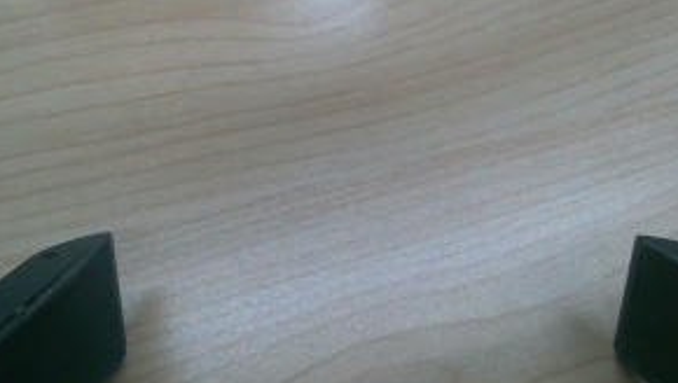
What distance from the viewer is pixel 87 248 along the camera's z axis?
0.249 ft

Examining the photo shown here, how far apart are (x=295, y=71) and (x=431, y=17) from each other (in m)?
0.041

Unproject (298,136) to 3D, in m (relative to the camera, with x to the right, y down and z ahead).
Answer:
(-0.010, -0.013, 0.121)

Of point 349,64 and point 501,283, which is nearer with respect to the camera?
point 501,283

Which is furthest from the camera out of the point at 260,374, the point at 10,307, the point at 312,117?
the point at 312,117

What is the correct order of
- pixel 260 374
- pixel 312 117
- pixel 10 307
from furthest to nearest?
pixel 312 117 > pixel 260 374 > pixel 10 307

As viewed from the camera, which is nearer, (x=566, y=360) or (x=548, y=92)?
(x=566, y=360)

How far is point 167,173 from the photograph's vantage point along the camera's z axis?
0.376 feet

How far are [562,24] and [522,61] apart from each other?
19 millimetres

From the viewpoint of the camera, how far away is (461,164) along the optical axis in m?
0.118

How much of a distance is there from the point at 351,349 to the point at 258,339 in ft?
0.060

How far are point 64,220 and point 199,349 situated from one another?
0.140 ft

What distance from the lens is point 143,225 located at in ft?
0.355

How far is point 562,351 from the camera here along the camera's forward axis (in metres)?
0.098

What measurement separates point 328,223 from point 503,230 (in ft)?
0.124

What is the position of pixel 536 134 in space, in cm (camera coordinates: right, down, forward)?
(4.7, -1.3, 12.3)

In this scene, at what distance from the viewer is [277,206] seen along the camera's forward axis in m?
0.111

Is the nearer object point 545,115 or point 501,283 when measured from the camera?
point 501,283

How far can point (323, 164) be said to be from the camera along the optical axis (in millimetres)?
117

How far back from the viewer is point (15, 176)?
0.372 feet

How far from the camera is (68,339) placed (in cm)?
6.8

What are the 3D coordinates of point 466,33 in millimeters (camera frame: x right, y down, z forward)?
(34, -42, 138)

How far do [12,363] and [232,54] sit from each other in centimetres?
9.4
